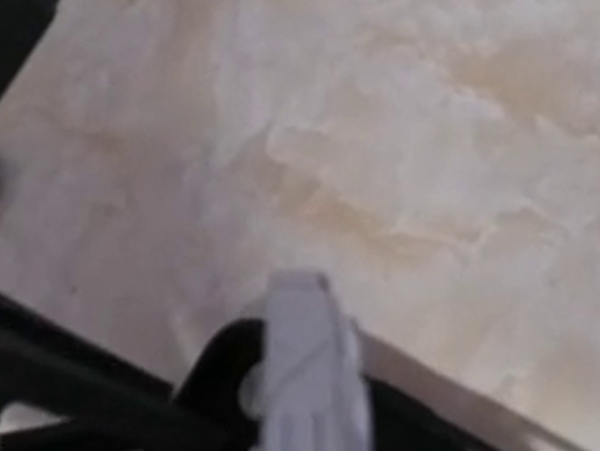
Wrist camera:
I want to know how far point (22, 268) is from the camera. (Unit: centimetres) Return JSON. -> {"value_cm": 36.6}
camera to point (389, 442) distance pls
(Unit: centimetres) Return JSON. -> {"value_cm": 27.6}
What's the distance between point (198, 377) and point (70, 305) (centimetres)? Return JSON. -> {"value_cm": 6.4}
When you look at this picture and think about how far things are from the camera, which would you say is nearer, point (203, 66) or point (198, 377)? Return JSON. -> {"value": "point (198, 377)"}
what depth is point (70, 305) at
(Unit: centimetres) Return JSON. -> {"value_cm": 35.0}
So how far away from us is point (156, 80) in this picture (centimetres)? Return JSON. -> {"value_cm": 37.0}
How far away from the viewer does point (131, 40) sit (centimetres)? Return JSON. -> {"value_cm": 38.4}
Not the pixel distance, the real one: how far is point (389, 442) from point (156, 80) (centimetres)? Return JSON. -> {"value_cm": 15.0}
